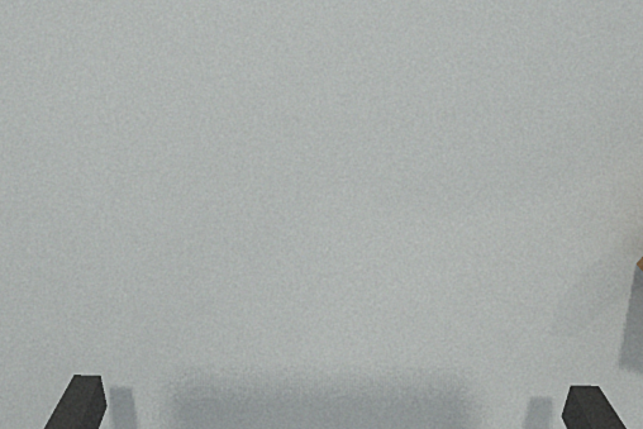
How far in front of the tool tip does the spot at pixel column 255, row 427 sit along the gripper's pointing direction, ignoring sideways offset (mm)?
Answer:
14 mm.
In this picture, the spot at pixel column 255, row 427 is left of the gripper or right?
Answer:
Left.
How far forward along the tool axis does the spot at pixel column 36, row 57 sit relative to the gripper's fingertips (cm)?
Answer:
1.6 cm.
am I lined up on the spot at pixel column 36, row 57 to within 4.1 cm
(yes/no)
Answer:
No.
